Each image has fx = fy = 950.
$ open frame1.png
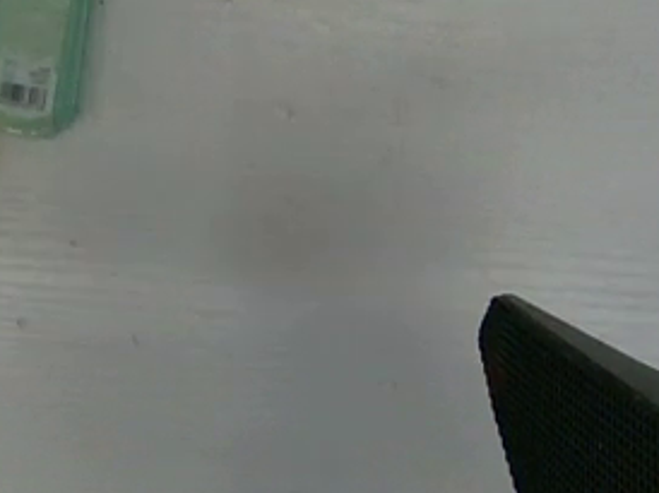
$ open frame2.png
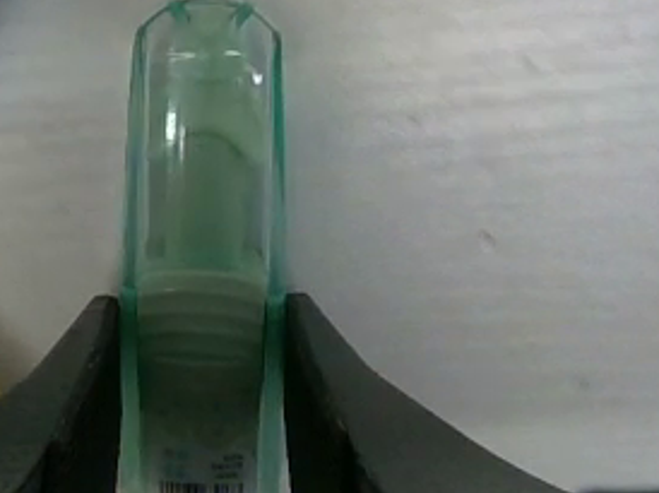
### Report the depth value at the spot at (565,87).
About 0.141 meters.

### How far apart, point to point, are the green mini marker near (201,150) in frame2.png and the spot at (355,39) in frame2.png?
About 0.028 meters.

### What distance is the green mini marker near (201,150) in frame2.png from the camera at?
About 0.127 meters.

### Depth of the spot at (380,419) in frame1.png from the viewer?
About 0.265 meters.

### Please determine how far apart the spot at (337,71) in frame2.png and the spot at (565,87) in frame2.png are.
About 0.033 meters.

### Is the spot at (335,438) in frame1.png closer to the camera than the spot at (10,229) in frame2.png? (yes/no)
No.

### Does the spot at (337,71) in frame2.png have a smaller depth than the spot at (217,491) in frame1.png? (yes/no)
Yes.

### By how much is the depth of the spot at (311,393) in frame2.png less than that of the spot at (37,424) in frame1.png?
0.161 meters.

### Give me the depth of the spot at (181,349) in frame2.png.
About 0.135 meters.

